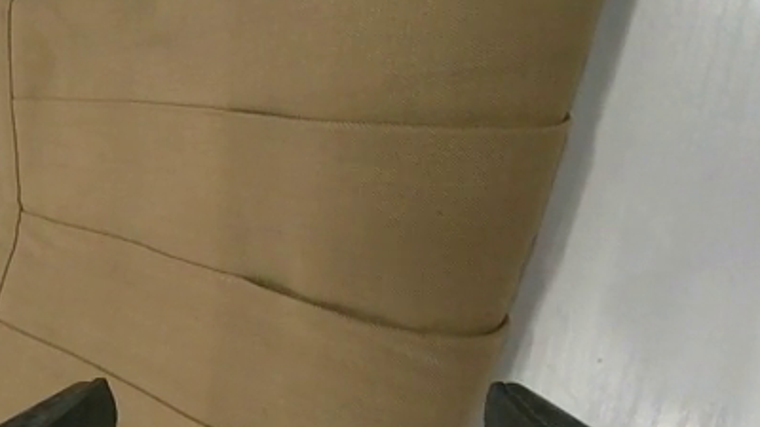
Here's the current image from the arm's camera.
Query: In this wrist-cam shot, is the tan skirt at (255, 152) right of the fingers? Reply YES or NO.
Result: NO
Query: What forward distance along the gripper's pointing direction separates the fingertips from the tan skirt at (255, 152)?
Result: 3.2 inches
